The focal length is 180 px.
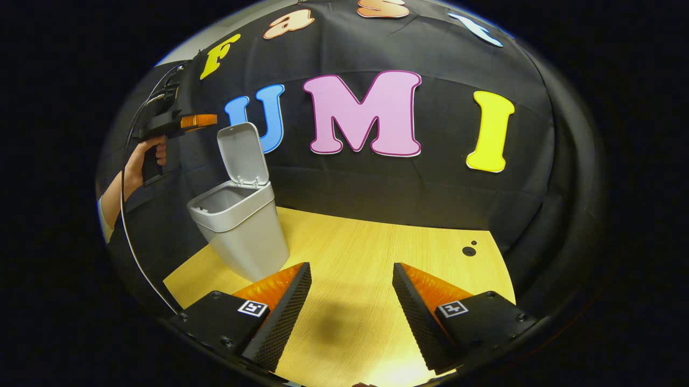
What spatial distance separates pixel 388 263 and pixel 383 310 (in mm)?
183

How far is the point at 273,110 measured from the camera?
52.9 centimetres

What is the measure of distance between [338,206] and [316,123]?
0.38 m

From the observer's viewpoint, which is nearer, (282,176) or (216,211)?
(216,211)

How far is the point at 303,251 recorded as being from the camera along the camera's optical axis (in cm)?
57.7

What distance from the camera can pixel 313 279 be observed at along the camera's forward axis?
45.8 cm

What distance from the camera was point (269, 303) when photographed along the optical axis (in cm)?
7.7

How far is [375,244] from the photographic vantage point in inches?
22.81

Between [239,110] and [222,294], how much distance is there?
2.691 ft

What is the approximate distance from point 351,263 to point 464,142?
547 millimetres

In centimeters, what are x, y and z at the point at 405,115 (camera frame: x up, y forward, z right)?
(26.6, 41.7, 16.4)

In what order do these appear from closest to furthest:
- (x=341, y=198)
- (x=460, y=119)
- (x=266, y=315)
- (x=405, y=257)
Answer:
(x=266, y=315) → (x=460, y=119) → (x=405, y=257) → (x=341, y=198)

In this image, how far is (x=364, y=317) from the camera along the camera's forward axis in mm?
326

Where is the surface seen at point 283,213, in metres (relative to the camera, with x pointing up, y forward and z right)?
(-0.084, 0.825, -0.323)

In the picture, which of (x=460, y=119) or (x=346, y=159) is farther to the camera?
(x=346, y=159)

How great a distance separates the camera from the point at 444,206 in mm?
543

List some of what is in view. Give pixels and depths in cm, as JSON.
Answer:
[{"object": "wooden desktop", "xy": [377, 252], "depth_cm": 54.6}, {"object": "garbage bin", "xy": [243, 231], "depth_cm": 33.6}, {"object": "raised lid", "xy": [243, 153], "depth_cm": 40.5}]

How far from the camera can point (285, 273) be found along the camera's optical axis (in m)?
0.12
